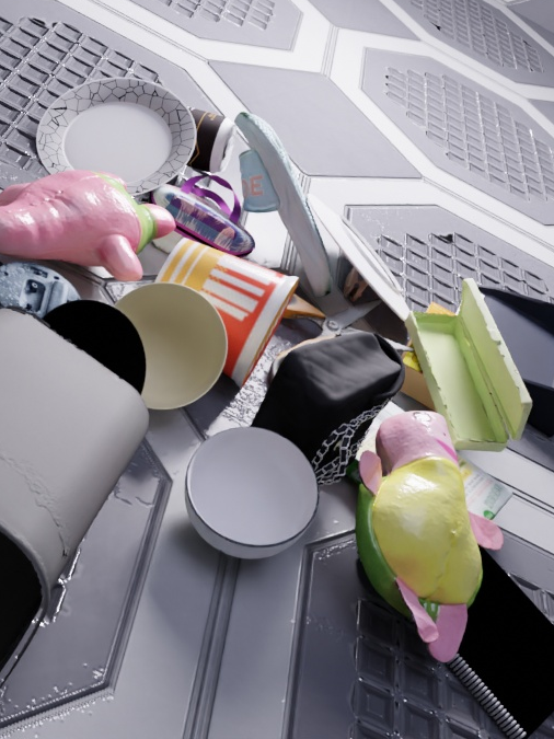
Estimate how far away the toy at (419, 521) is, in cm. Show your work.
Opposite edges: (359, 454), (457, 652)
True size ≈ 19.6 cm
Size in pixels = √((457 − 359)² + (652 − 454)²) = 221 px
Focal length ≈ 1000 px
Distance = focal length × true size / size in pixels = 1000 × 19.6 / 221 = 88.7 cm
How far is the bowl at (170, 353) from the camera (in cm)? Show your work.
Opposite edges: (151, 282), (187, 406)
True size ≈ 12.2 cm
Size in pixels = √((187 − 151)² + (406 − 282)²) = 129 px
Distance = focal length × true size / size in pixels = 1000 × 12.2 / 129 = 94.6 cm
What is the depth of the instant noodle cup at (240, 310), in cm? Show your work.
Opposite edges: (156, 277), (273, 336)
True size ≈ 13.3 cm
Size in pixels = √((273 − 156)² + (336 − 277)²) = 131 px
Distance = focal length × true size / size in pixels = 1000 × 13.3 / 131 = 101.5 cm
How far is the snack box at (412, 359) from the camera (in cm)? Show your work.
Opposite edges: (434, 303), (414, 400)
True size ≈ 11.7 cm
Size in pixels = √((434 − 414)² + (400 − 303)²) = 99 px
Distance = focal length × true size / size in pixels = 1000 × 11.7 / 99 = 118.2 cm
